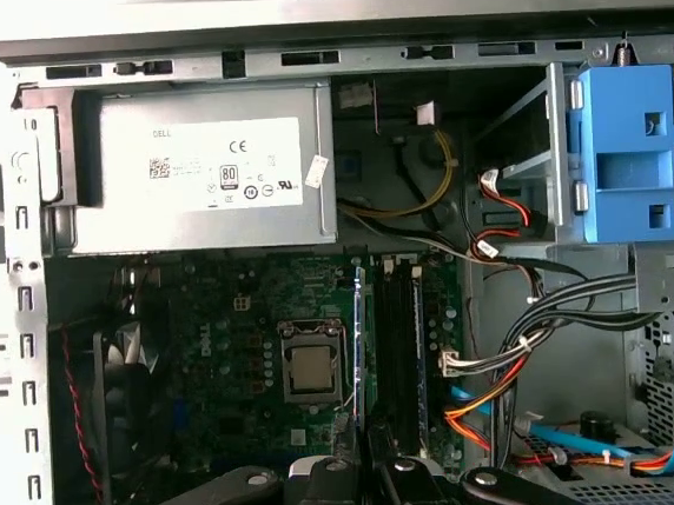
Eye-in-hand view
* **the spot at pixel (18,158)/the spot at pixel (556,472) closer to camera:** spot at pixel (18,158)
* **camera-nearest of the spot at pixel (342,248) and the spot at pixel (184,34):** spot at pixel (184,34)
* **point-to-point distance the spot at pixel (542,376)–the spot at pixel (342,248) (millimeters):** 200
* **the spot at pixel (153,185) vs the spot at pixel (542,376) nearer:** spot at pixel (153,185)
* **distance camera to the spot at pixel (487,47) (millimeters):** 217
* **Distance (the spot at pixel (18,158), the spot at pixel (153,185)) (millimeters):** 62
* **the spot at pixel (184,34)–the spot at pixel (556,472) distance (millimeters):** 342
